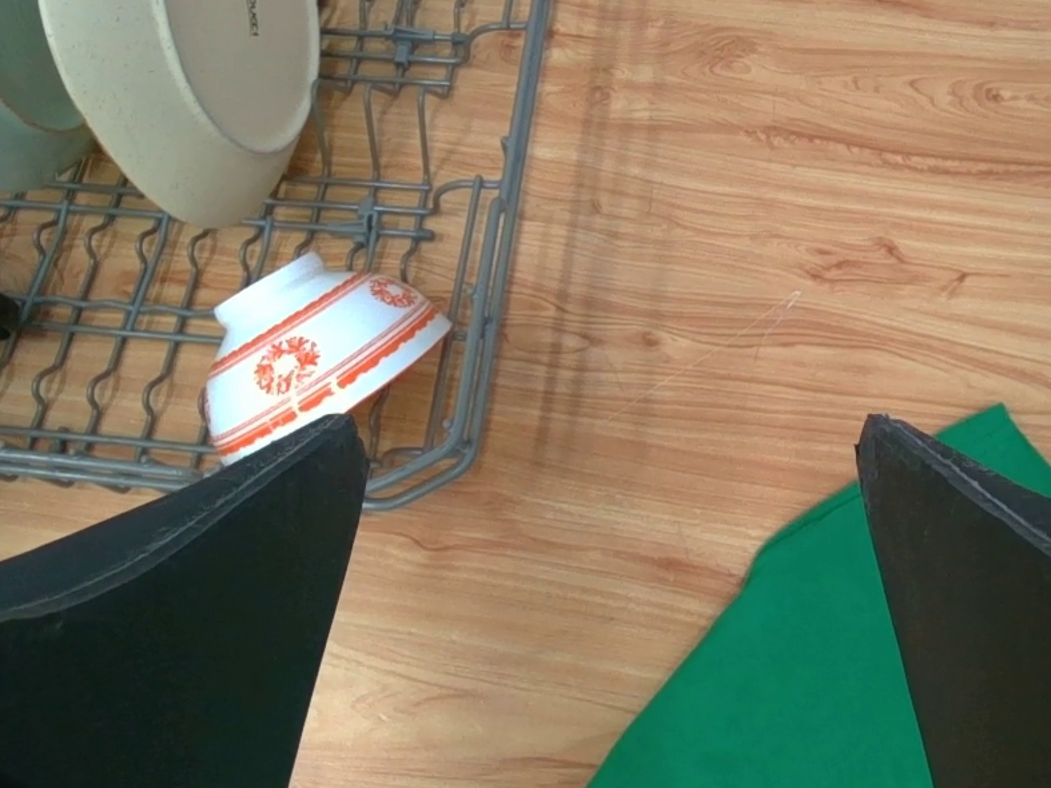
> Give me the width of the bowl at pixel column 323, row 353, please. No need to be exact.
9 centimeters
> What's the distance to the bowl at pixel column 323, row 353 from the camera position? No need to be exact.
33 centimeters
